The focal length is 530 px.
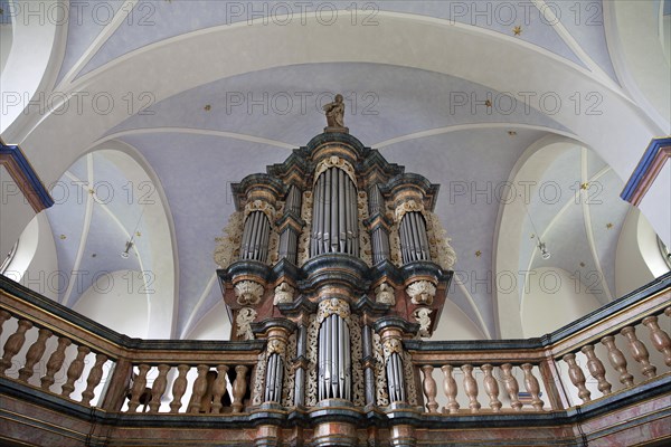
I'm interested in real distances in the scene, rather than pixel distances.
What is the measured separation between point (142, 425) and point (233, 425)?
893 millimetres

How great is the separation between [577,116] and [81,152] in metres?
8.15

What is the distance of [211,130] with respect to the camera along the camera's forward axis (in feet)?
36.8

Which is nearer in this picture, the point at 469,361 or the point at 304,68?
the point at 469,361

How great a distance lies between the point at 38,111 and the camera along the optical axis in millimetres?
7684

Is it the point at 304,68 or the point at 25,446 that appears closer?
the point at 25,446

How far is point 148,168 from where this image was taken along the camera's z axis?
11586 millimetres

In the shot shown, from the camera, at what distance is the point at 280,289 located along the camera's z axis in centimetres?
688

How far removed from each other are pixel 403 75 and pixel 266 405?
24.6 ft

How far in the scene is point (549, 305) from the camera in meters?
13.7

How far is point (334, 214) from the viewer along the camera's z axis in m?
7.80

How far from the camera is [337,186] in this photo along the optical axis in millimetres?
8398

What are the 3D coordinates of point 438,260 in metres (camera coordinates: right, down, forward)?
(1.54, 0.56, 7.87)

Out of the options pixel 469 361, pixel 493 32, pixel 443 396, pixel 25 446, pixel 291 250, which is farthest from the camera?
pixel 443 396

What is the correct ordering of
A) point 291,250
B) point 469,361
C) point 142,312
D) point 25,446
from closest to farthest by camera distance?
point 25,446 → point 469,361 → point 291,250 → point 142,312

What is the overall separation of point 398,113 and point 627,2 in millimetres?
4642

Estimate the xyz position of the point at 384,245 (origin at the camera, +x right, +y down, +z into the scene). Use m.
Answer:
(0.70, 0.32, 7.64)

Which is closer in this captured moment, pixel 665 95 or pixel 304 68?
pixel 665 95

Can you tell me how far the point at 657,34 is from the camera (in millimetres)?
8281

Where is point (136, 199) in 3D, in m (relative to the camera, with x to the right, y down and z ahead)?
(-4.65, -0.56, 12.38)

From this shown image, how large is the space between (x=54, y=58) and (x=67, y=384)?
212 inches

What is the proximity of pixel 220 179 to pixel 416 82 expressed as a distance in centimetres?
496

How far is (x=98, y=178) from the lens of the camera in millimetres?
12500
